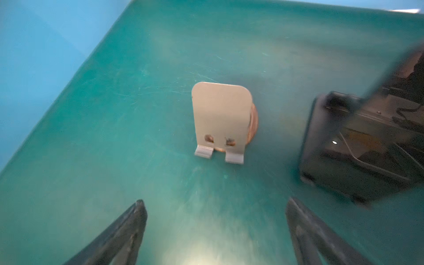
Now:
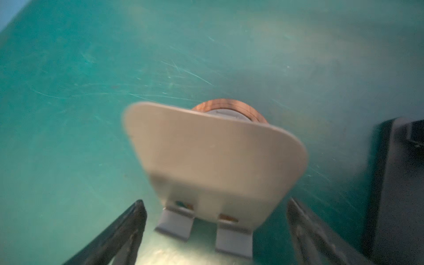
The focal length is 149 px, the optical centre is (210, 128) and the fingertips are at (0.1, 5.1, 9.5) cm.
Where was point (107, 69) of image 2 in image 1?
[157, 78]
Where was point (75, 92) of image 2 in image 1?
[139, 92]
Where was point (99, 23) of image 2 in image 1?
[150, 51]
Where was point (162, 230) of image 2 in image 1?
[197, 154]
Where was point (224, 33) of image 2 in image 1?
[226, 53]
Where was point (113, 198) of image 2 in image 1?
[168, 146]
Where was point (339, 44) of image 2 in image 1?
[294, 57]
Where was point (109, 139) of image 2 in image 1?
[162, 116]
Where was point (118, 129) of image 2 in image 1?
[167, 111]
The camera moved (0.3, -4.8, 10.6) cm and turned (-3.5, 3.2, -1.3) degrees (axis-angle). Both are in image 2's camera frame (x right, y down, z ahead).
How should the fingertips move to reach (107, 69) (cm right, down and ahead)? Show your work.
Match in image 1: (157, 78)
Lens distortion: small
With the camera's turn undone = (157, 78) rotated by (3.5, -3.2, 1.3) degrees = (147, 65)
Disparity in x = 147 - 107 = 40 px
Pixels from centre = 147 - 210 = -63 px
Depth = (focal length * move right - pixels from centre * move ahead) / disparity = (149 * 0.3 - (-63) * 10.6) / 40 = (44.7 - (-667.8)) / 40 = 712.5 / 40 = 17.8 cm
Right of the camera ~ -12.4 cm
Down from the camera ~ -6.6 cm
Offset = (right, down, depth) - fingertips = (-12.4, -6.6, 17.8) - (0.1, 5.1, 9.5) = (-12.5, -11.7, 8.3) cm
Between the fingers? no
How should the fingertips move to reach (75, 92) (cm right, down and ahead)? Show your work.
Match in image 1: (139, 92)
Lens distortion: small
With the camera's turn undone = (139, 92) rotated by (3.5, -3.2, 1.3) degrees = (128, 79)
Disparity in x = 128 - 75 = 53 px
Pixels from centre = 128 - 210 = -82 px
Depth = (focal length * move right - pixels from centre * move ahead) / disparity = (149 * 0.3 - (-82) * 10.6) / 53 = (44.7 - (-869.2)) / 53 = 913.9 / 53 = 17.2 cm
Right of the camera ~ -15.7 cm
Down from the camera ~ -3.8 cm
Offset = (right, down, depth) - fingertips = (-15.7, -3.8, 17.2) - (0.1, 5.1, 9.5) = (-15.8, -8.9, 7.7) cm
Between the fingers? no
